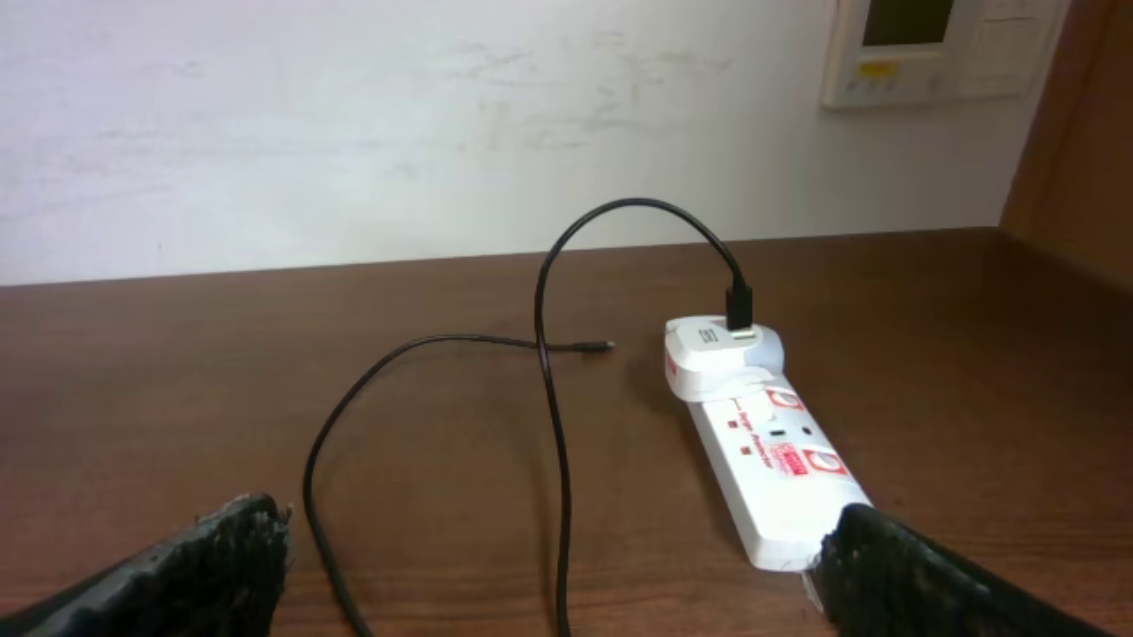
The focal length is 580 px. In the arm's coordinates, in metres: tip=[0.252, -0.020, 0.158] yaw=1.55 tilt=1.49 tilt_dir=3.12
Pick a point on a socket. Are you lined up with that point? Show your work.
Socket: pixel (779, 469)
Spot straight below the gripper: below the picture
Offset right in the picture ~ 0.108 m
Offset up in the picture ~ 0.158 m
Picture right, in the arm's axes = (cos(yaw), sin(yaw)) = (cos(1.55), sin(1.55)) = (0.021, 1.000)
Picture up, in the arm's axes = (-sin(yaw), cos(yaw)) = (-1.000, 0.021)
Move = offset right * picture right + offset up * picture up = 0.108 * (0.021, 1.000) + 0.158 * (-1.000, 0.021) = (-0.156, 0.111) m
New position = tip + move = (0.252, -0.020) + (-0.156, 0.111) = (0.096, 0.091) m
Distance to move = sqrt((-0.156)**2 + 0.111**2) = 0.191 m
Lined up (within 0.02 m)? 0.191 >= 0.02, so no
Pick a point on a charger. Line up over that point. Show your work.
Charger: pixel (716, 361)
Spot straight below the gripper: below the picture
Offset right in the picture ~ 0.086 m
Offset up in the picture ~ 0.223 m
Picture right, in the arm's axes = (cos(yaw), sin(yaw)) = (cos(1.55), sin(1.55)) = (0.021, 1.000)
Picture up, in the arm's axes = (-sin(yaw), cos(yaw)) = (-1.000, 0.021)
Move = offset right * picture right + offset up * picture up = 0.086 * (0.021, 1.000) + 0.223 * (-1.000, 0.021) = (-0.221, 0.091) m
New position = tip + move = (0.252, -0.020) + (-0.221, 0.091) = (0.031, 0.071) m
Distance to move = sqrt((-0.221)**2 + 0.091**2) = 0.239 m
Already lined up (within 0.02 m)? 0.239 >= 0.02, so no
